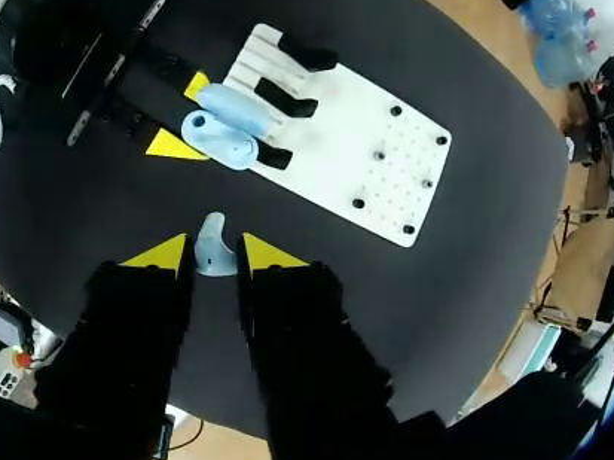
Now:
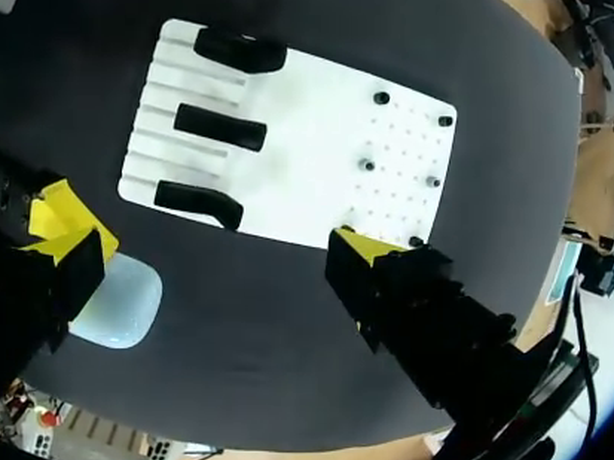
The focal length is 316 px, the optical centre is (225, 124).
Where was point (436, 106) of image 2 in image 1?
[436, 129]
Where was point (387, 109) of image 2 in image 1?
[399, 121]
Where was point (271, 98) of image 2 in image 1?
[321, 92]
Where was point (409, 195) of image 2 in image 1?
[408, 190]
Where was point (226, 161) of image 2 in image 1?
[281, 128]
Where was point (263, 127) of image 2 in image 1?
[315, 102]
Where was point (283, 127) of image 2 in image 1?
[326, 112]
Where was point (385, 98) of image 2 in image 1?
[399, 112]
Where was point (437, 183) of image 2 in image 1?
[430, 185]
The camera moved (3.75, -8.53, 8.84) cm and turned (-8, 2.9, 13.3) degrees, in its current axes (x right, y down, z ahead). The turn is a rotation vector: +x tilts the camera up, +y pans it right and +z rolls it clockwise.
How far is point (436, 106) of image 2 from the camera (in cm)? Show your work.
In image 1: (436, 129)
Lens distortion: too large to triangulate
Depth ≈ 25.8 cm
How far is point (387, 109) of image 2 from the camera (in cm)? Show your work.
In image 1: (399, 121)
Lens distortion: too large to triangulate
Depth ≈ 25.7 cm
